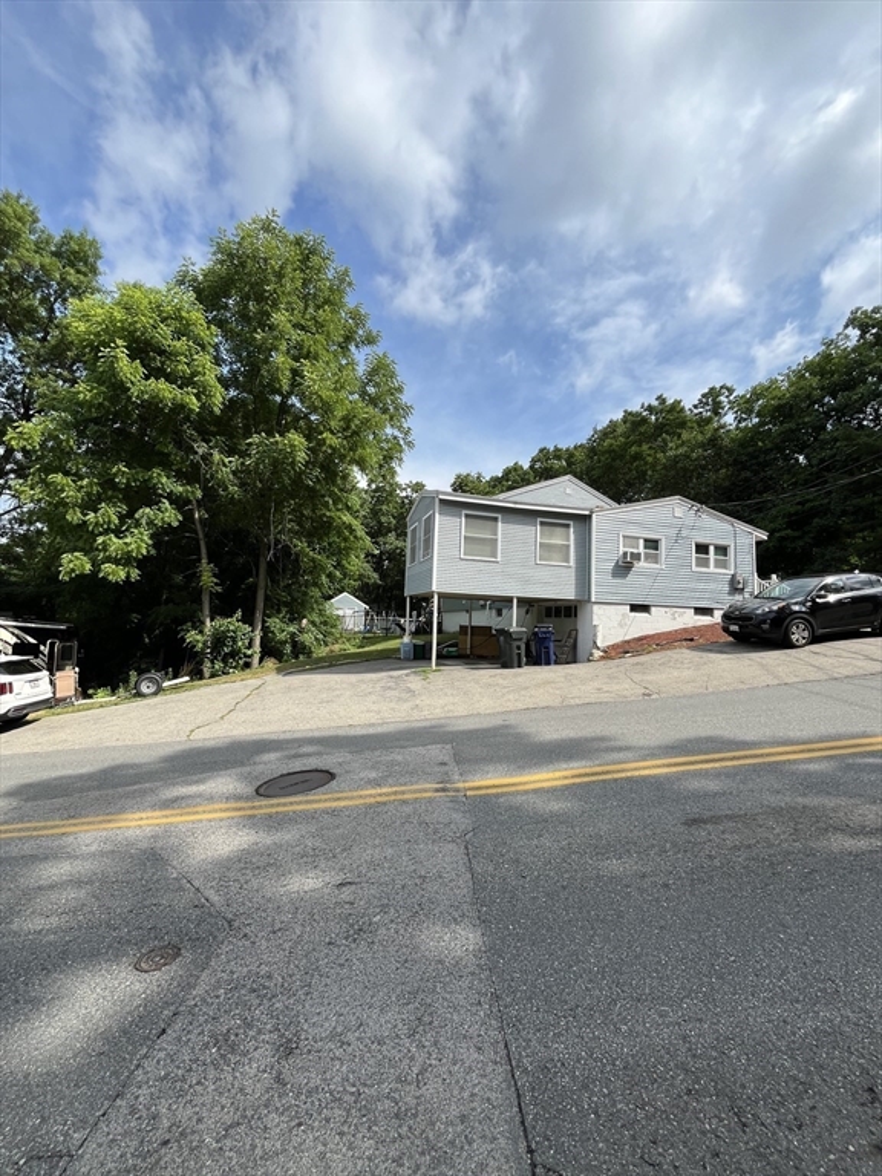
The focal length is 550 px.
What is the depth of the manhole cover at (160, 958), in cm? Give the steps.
Endpoints: (135, 970), (179, 946)
Real span ≈ 22.3 cm
Span in the image = √((179 - 135)² + (970 - 946)²) = 50 px
Depth = focal length × real span / span in the image = 550 × 22.3 / 50 = 245.3 cm
